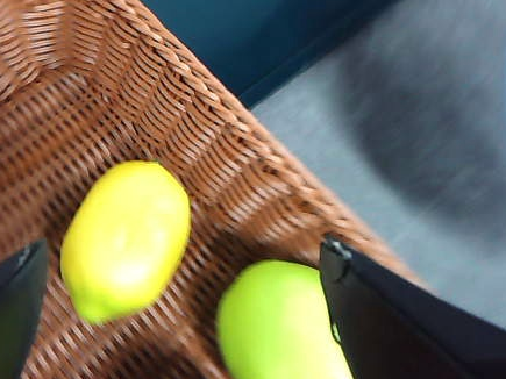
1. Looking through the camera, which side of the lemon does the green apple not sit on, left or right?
Left
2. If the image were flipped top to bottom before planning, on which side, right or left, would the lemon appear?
Left
